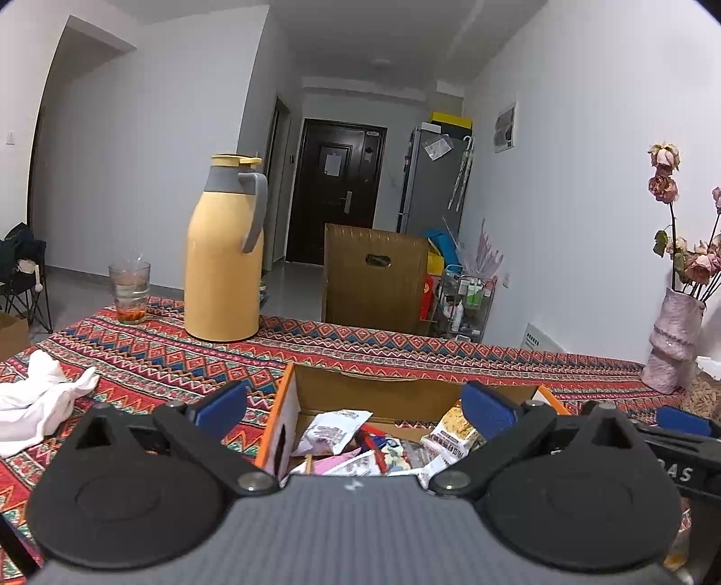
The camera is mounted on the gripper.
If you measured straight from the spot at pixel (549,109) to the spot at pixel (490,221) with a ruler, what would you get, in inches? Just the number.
38.1
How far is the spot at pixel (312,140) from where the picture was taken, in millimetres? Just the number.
4387
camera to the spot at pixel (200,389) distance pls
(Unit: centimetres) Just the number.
39.6
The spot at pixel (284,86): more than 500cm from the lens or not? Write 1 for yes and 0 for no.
0
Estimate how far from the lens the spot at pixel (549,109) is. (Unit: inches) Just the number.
54.8
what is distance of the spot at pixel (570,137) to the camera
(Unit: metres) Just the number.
1.212
